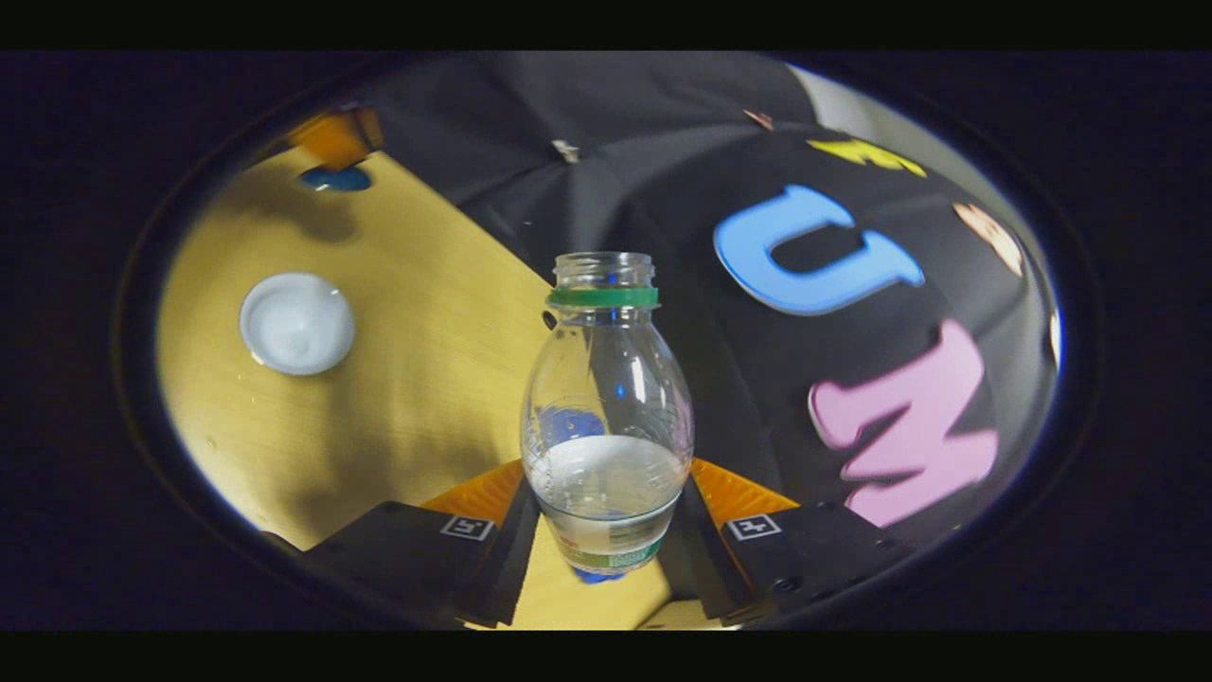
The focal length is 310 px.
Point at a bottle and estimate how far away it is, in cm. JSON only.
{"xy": [608, 418], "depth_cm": 9.3}
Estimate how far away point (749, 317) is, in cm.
51.9
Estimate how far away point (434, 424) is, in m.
0.22
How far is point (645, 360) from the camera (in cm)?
9.6
